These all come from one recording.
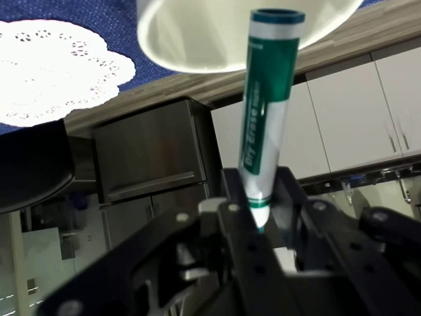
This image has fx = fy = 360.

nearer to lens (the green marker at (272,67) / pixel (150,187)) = green marker at (272,67)
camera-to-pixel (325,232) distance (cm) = 11
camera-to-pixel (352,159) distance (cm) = 293
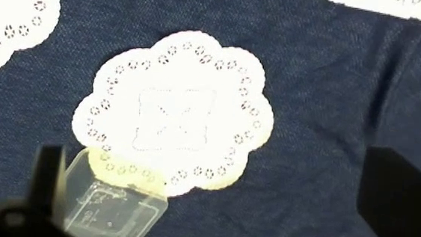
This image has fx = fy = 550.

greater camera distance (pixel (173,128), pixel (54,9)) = pixel (173,128)
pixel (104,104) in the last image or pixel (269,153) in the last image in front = pixel (104,104) in the last image
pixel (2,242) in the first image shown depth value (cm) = 420
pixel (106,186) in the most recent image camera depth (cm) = 70
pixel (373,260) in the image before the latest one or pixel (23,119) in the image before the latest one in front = pixel (373,260) in the image before the latest one
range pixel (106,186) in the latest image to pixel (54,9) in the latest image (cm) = 24
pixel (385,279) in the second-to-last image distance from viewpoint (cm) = 9
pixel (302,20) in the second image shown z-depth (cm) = 68
